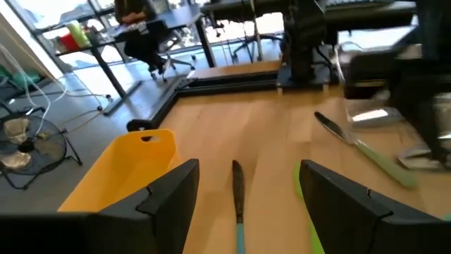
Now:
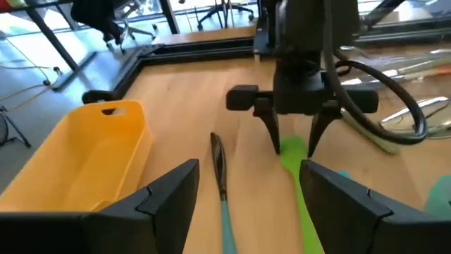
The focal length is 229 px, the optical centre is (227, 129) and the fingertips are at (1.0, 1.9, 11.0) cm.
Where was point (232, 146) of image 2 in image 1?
[251, 173]
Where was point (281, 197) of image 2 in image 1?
[293, 222]
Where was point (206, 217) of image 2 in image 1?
[223, 239]
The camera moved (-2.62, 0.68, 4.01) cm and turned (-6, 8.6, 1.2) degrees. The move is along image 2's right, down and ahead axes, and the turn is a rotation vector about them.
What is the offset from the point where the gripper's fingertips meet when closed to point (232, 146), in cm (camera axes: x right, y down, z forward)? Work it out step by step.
Same point in image 1: (251, 173)
Lens distortion: small
Corrected for the turn = (251, 173) rotated by (6, -8.6, -1.2) degrees = (217, 148)
Disparity in x = 217 - 232 = -15 px
Pixels from centre = 217 - 227 = -10 px
Depth = (focal length × move right - pixels from centre × move ahead) / disparity = (229 × (-2.62) - (-10) × 4.01) / (-15) = (-599.98 - (-40.1)) / (-15) = -559.88 / (-15) = 37.3 cm
Right of the camera = (x - centre x) × depth / focal length = (232 - 227) × 37.3 / 229 = 0.8 cm
Down from the camera = (y - centre y) × depth / focal length = (146 - 129) × 37.3 / 229 = 2.8 cm
From the fingertips = (right, down, depth) - fingertips = (0.8, 2.8, 37.3) - (1.0, 1.9, 11.0) = (-0.2, 0.9, 26.3) cm
Is that point where the fingertips would close? no
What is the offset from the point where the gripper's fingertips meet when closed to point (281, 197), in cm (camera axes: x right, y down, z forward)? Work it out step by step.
Same point in image 1: (293, 222)
Lens distortion: small
Corrected for the turn = (293, 222) rotated by (6, -8.6, -1.2) degrees = (257, 192)
Disparity in x = 257 - 281 = -24 px
Pixels from centre = 257 - 227 = 30 px
Depth = (focal length × move right - pixels from centre × move ahead) / disparity = (229 × (-2.62) - 30 × 4.01) / (-24) = (-599.98 - 120.3) / (-24) = -720.28 / (-24) = 30.0 cm
Right of the camera = (x - centre x) × depth / focal length = (281 - 227) × 30.0 / 229 = 7.1 cm
Down from the camera = (y - centre y) × depth / focal length = (197 - 129) × 30.0 / 229 = 8.9 cm
From the fingertips = (right, down, depth) - fingertips = (7.1, 8.9, 30.0) - (1.0, 1.9, 11.0) = (6.1, 7.0, 19.0) cm
Is that point where the fingertips would close? no
